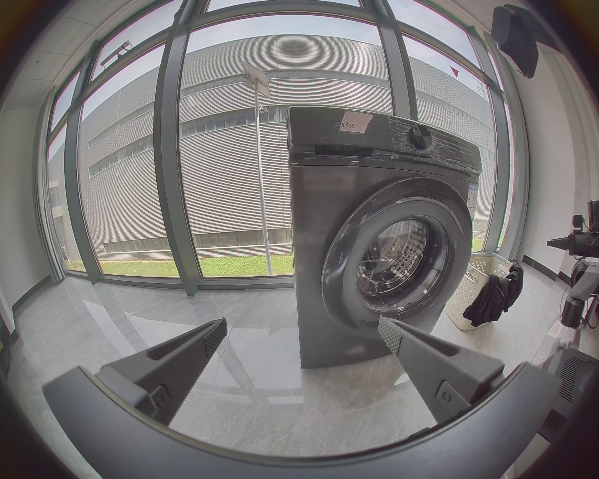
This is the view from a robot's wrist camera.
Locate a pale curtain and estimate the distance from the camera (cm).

not in the image

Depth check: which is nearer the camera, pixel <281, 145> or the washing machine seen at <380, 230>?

washing machine seen at <380, 230>

